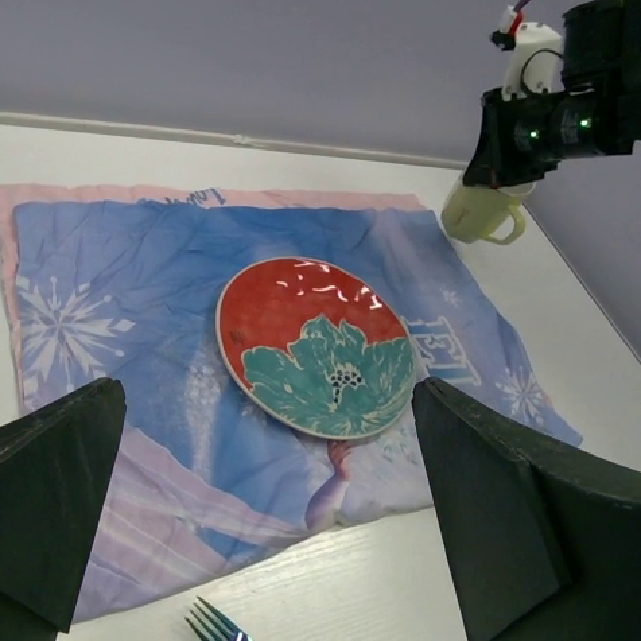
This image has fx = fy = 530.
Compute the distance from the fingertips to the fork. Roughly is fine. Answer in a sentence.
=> The distance from the fingertips to the fork is 29 centimeters.
